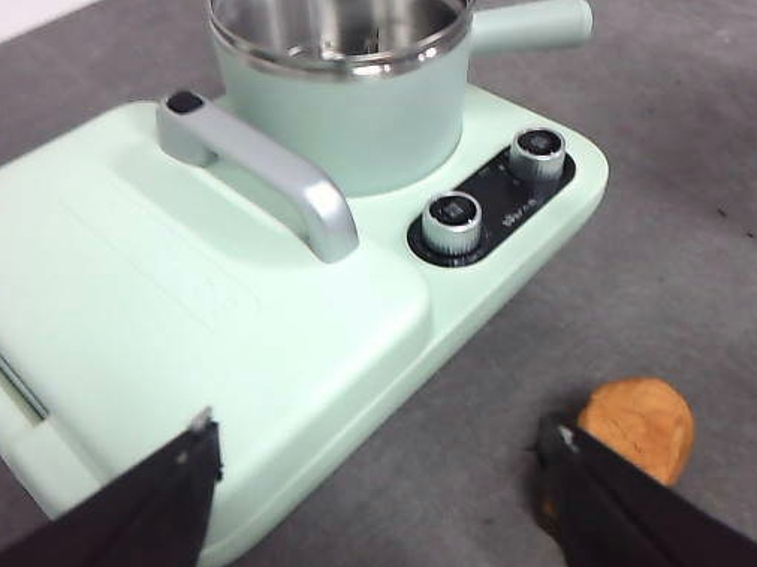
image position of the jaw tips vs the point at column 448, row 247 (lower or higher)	lower
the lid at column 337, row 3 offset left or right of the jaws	left 2.6cm
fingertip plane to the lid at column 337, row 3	31.6cm
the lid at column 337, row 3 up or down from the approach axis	up
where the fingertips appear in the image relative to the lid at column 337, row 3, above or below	below
